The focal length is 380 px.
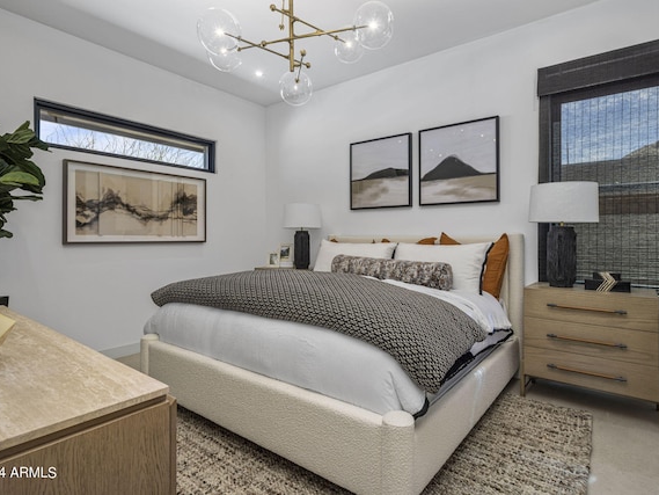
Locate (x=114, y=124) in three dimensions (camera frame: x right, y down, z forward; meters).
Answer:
(-1.91, -1.09, 3.42)

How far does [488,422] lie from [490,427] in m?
0.06

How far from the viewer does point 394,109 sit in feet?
11.7

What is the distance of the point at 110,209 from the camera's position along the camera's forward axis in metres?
3.34

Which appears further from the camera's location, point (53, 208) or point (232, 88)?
point (232, 88)

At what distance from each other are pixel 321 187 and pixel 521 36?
89.0 inches

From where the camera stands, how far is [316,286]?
6.25ft

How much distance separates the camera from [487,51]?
301 centimetres

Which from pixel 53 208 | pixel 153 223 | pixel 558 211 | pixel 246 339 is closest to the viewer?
pixel 246 339

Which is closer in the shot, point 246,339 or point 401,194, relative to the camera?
point 246,339

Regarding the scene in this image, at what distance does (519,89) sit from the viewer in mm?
2871

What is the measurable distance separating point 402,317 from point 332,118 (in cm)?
305

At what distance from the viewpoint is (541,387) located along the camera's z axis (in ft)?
8.47

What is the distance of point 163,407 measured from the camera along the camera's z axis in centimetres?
81

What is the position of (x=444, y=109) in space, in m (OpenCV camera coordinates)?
(1.01, -1.21, 3.26)

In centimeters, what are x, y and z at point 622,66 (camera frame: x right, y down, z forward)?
(195, -120, 243)

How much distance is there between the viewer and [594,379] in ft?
7.06

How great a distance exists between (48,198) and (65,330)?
3.44ft

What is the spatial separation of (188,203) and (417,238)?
91.2 inches

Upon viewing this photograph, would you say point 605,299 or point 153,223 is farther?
point 153,223

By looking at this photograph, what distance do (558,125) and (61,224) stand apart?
3.90 m

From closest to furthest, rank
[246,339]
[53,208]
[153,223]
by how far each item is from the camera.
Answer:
[246,339], [53,208], [153,223]

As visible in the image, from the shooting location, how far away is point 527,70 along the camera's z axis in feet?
9.30
